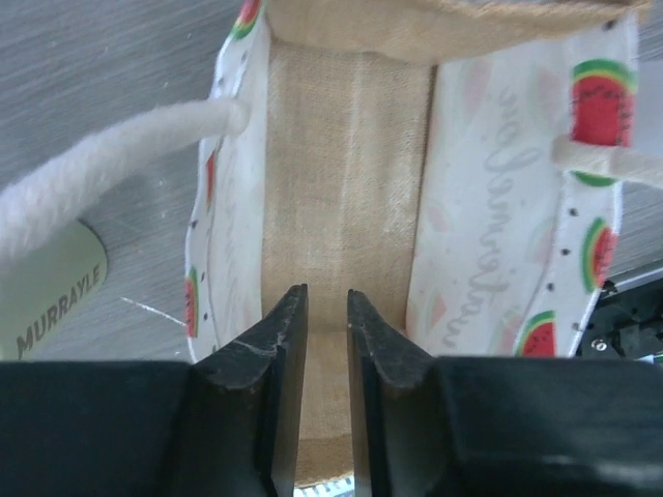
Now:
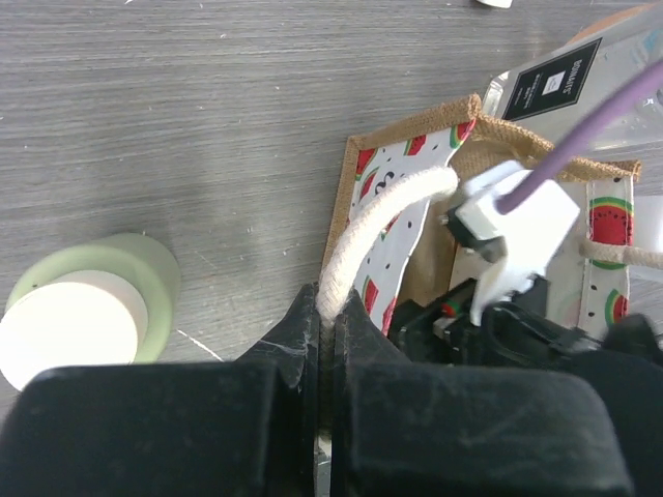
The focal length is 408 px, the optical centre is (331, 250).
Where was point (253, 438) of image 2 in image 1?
on the gripper
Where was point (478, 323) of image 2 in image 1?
hidden
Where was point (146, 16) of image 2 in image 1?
out of view
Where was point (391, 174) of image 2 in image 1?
hidden
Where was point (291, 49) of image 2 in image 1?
out of view
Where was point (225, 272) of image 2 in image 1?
[150, 234]
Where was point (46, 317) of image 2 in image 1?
out of view
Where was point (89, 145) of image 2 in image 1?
out of view
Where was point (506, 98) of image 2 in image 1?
out of view
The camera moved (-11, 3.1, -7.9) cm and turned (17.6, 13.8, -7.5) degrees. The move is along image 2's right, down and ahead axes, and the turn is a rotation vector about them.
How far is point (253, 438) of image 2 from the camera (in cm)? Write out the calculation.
Same point in image 1: it moves with the camera, so can't triangulate
Estimated depth ~ 3.2 cm
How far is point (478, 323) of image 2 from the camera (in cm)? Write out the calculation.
Same point in image 1: hidden, so can't triangulate
Estimated depth ~ 21.6 cm
